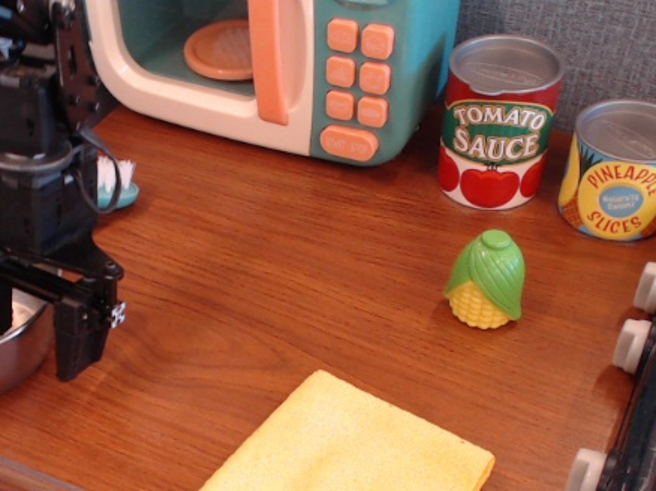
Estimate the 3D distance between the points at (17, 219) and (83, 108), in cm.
5.7
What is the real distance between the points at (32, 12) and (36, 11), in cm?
0.4
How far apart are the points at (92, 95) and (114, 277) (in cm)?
8.1
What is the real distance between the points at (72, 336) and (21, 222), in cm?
5.6
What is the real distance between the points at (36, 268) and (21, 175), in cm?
6.2
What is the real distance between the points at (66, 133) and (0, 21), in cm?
7.2
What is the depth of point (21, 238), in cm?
40.9
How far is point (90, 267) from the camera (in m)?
0.41
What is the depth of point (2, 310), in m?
0.47
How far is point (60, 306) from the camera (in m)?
0.41
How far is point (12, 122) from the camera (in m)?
0.38
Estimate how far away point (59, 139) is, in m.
0.40
